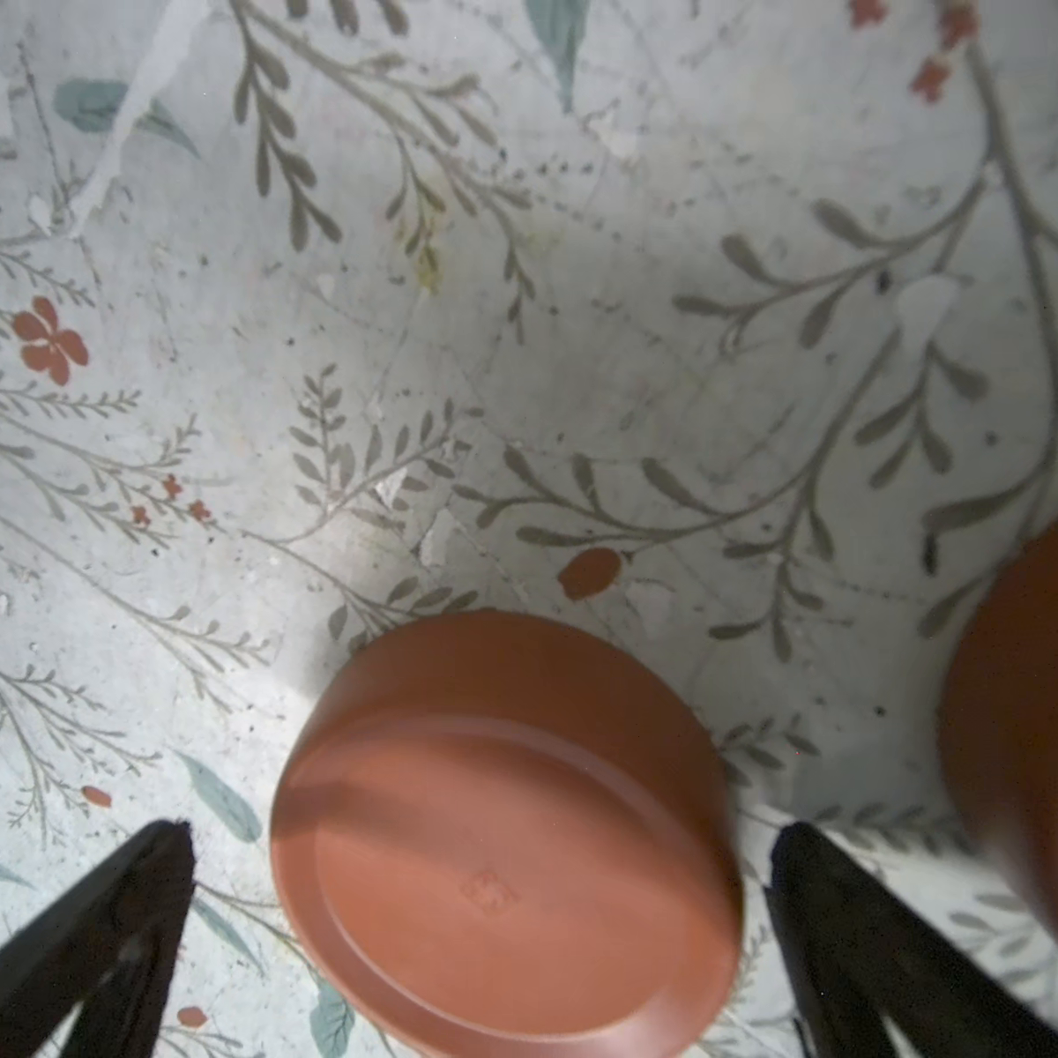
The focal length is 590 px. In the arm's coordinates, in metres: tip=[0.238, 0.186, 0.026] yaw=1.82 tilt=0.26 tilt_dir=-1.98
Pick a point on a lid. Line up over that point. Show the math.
Lid: pixel (518, 885)
Spot straight below the gripper: (489, 858)
Gap right in the image ≈ 0.006 m
Gap up in the image ≈ -0.001 m
Image right, in the arm's axes = (cos(yaw), sin(yaw)) = (cos(1.82), sin(1.82)) = (-0.247, 0.969)
Image up, in the arm's axes = (-sin(yaw), cos(yaw)) = (-0.969, -0.247)
Move = gap right × image right + gap up × image up = 0.006 × (-0.247, 0.969) + (-0.001) × (-0.969, -0.247) = (-0.001, 0.006) m
Target = tip + move = (0.238, 0.186) + (-0.001, 0.006) = (0.237, 0.192) m
Distance to move = √((-0.001)² + 0.006²) = 0.006 m
Lined up already (within 0.02 m)? 0.006 < 0.02, so yes
